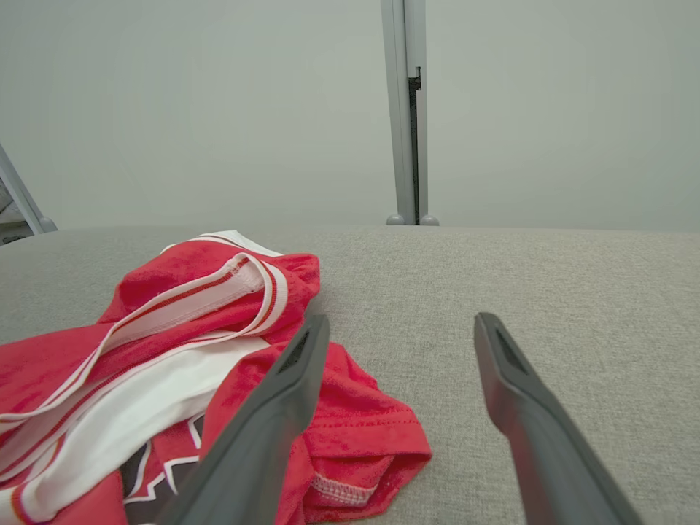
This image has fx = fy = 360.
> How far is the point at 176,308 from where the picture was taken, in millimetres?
approx. 217 mm
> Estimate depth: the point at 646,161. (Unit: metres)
approx. 0.563 m
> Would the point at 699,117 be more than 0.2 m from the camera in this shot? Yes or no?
yes
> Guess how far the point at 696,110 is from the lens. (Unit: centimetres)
approx. 50.8 cm
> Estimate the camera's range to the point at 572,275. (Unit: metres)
approx. 0.274 m
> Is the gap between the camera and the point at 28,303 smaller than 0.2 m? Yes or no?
no
